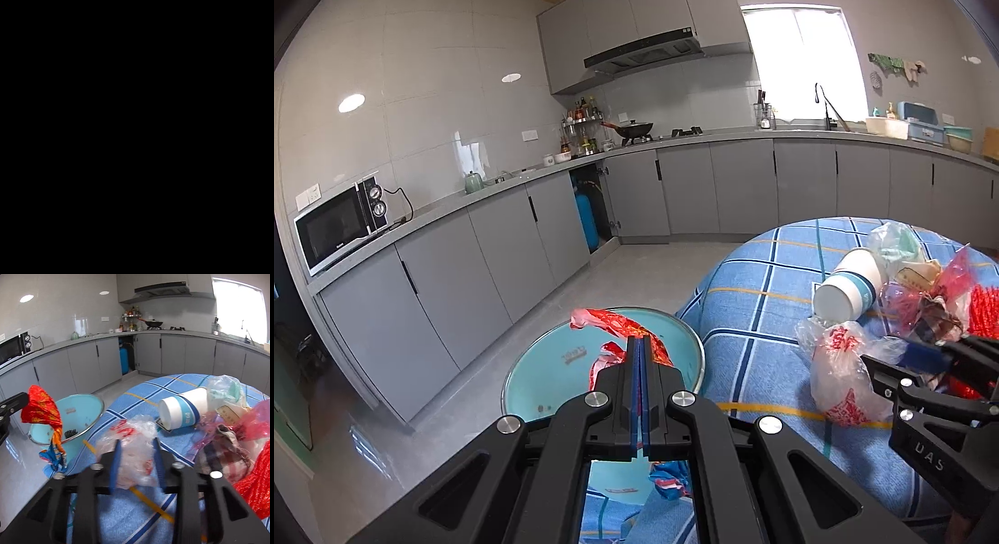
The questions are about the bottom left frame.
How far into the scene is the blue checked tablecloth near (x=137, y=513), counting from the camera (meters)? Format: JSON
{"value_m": 0.098}

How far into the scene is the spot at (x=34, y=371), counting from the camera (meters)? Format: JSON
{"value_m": 0.893}

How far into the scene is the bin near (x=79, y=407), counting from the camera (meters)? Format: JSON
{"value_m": 0.400}

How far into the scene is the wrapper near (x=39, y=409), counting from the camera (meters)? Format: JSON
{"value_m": 0.146}

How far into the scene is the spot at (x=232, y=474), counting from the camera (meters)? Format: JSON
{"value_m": 0.093}

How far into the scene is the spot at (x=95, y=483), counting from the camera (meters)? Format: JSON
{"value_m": 0.063}

